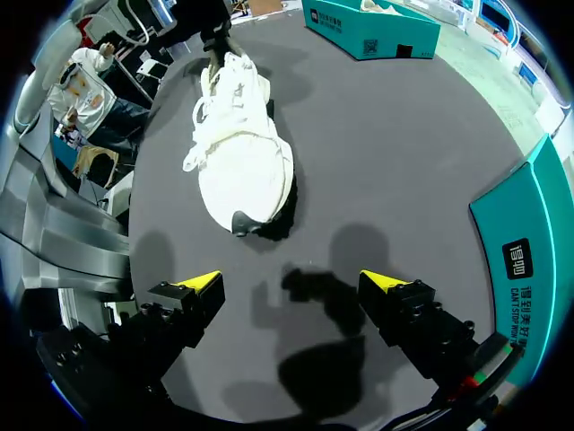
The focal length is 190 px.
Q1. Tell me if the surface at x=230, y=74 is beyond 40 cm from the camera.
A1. No

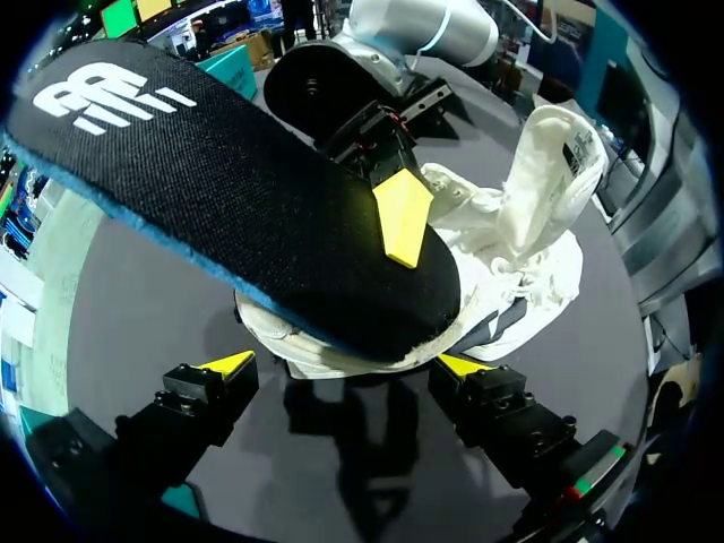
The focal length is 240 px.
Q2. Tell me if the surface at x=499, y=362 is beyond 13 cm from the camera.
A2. Yes

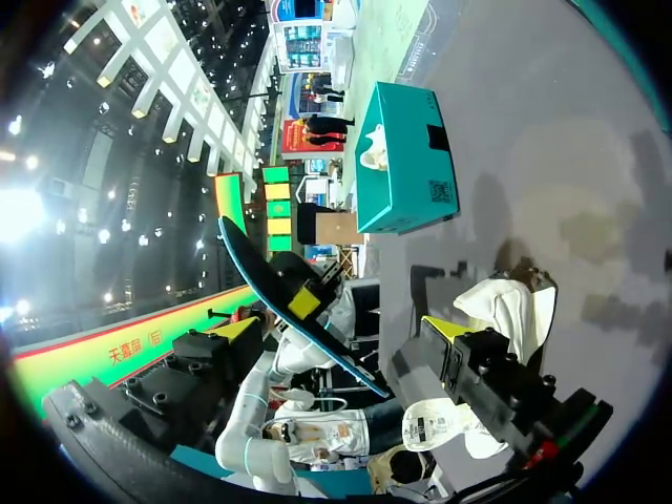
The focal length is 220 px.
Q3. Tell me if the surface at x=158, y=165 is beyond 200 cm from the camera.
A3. Yes

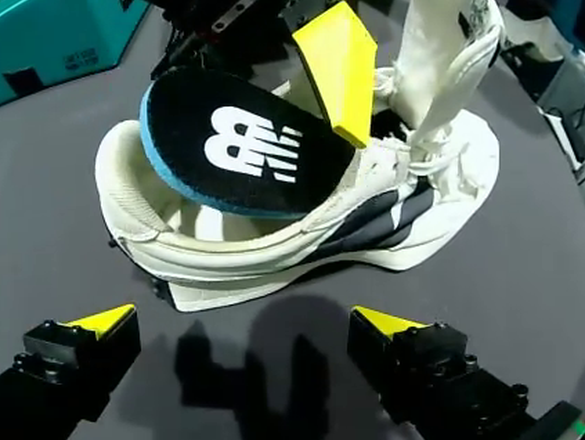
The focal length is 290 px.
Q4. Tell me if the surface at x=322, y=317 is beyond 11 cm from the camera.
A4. Yes

